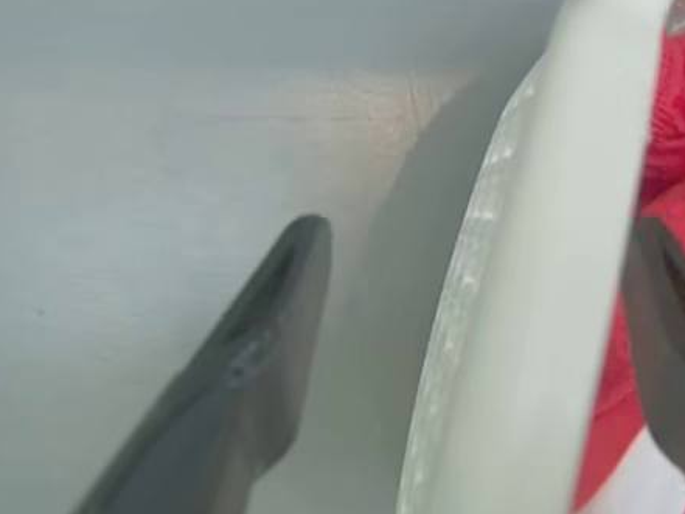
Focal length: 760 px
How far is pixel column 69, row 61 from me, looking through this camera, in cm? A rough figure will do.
21 centimetres.
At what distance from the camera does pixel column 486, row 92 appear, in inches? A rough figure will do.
9 inches.
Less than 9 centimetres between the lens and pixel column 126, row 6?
No.
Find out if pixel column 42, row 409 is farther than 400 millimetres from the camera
No.
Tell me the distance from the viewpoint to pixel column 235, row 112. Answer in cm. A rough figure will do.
21 centimetres.
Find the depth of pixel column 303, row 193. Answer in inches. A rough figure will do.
8 inches.
